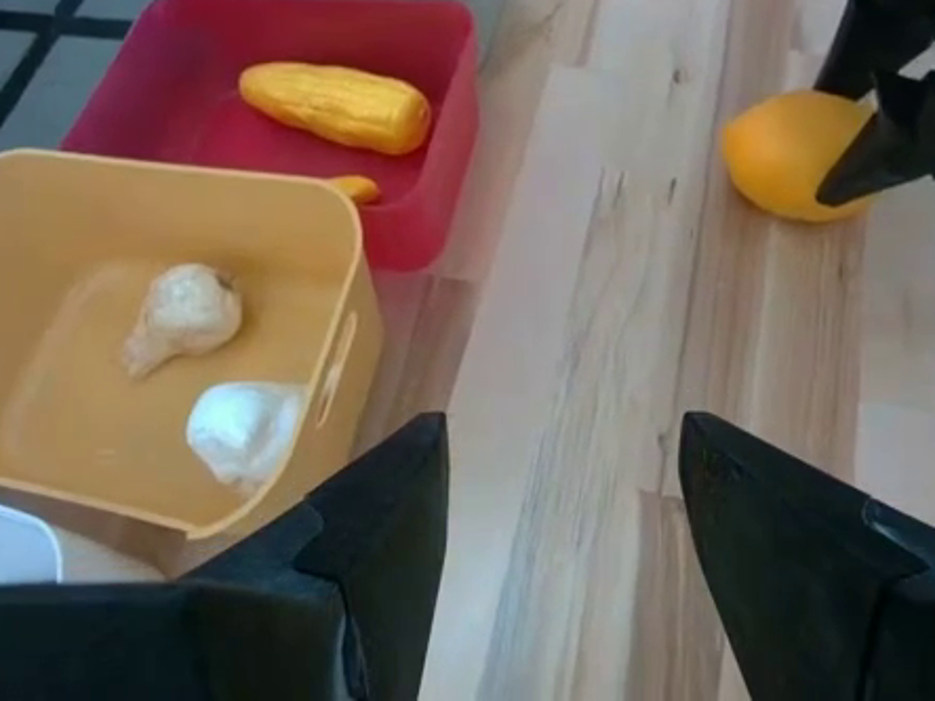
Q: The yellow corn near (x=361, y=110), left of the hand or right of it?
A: left
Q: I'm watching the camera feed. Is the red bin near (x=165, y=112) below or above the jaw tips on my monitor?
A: above
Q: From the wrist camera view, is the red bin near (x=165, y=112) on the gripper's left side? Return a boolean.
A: true
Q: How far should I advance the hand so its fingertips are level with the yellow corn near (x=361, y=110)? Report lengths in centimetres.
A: 27
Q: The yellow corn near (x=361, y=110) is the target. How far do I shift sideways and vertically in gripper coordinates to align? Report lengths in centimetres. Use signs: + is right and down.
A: (-8, -4)
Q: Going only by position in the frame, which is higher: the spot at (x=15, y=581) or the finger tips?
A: the finger tips
